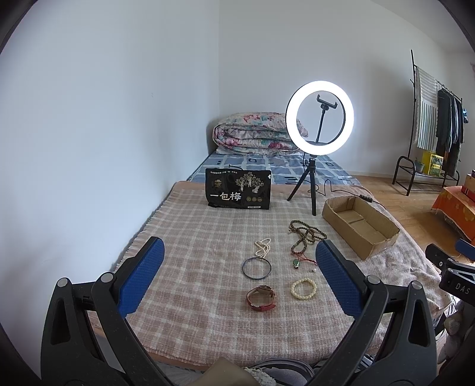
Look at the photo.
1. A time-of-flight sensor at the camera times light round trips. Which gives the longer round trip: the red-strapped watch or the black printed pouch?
The black printed pouch.
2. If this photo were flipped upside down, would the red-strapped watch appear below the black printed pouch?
No.
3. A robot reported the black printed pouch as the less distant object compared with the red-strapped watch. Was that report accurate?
No.
